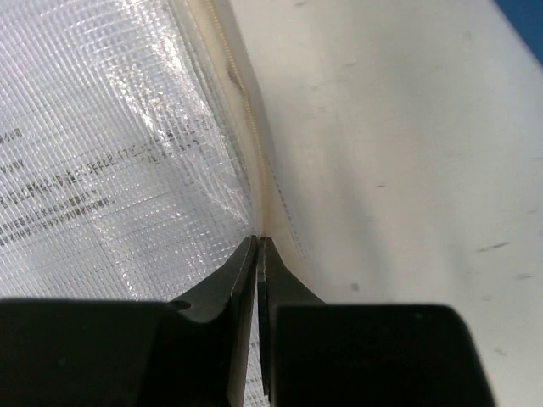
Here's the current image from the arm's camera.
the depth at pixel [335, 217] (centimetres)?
Around 14.9 centimetres.
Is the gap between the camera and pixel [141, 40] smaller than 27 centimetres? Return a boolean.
true
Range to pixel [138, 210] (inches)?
Approximately 5.8 inches.
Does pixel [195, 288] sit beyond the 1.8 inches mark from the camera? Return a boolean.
true
